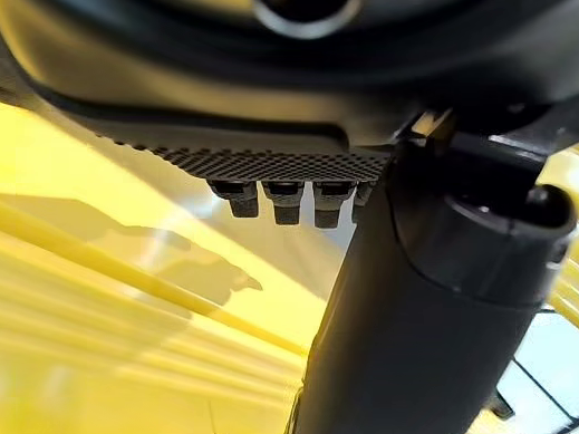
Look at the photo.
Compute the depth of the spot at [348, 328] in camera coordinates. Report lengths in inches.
Its depth is about 2.7 in.
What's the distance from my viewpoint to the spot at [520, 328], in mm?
It's roughly 57 mm from the lens.
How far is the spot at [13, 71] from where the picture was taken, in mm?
Somewhere near 159 mm.
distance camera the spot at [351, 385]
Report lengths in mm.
Depth: 70 mm.
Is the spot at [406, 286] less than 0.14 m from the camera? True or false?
True.
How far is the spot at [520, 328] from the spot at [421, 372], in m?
That's roughly 0.020 m.
